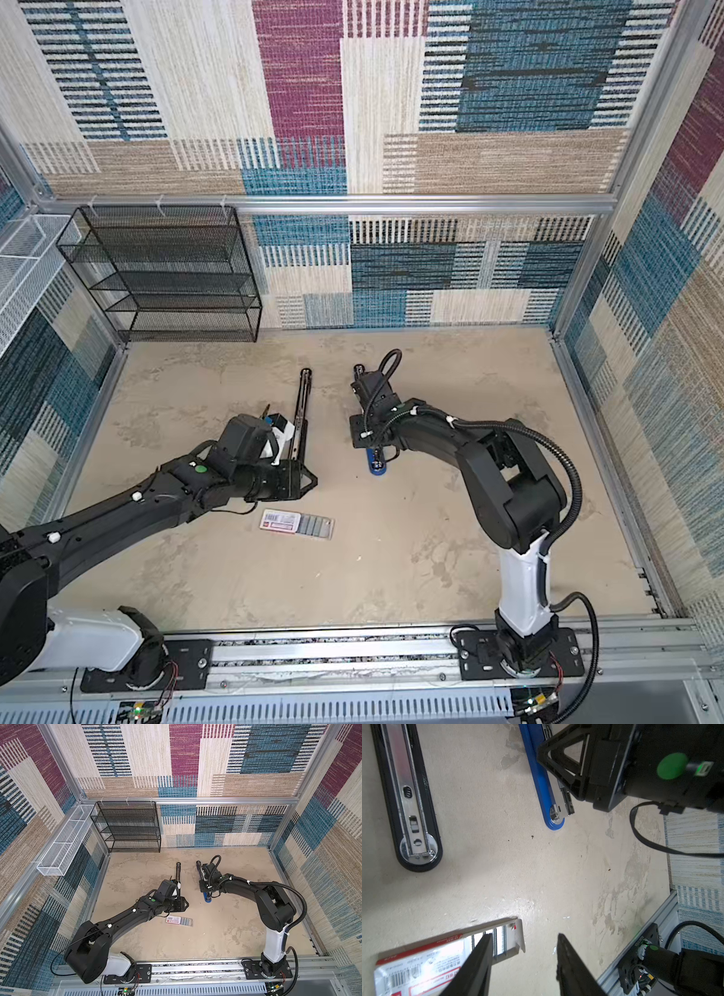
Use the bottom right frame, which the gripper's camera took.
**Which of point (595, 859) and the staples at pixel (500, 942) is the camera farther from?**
Looks like point (595, 859).

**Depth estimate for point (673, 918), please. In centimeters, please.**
Around 59.0 centimetres.

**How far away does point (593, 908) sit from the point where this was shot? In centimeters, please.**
Estimated at 30.5 centimetres.

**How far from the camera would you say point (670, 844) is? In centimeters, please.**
58.8 centimetres or so.

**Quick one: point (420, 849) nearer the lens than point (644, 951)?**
Yes

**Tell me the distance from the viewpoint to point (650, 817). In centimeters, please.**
Its depth is about 47.0 centimetres.

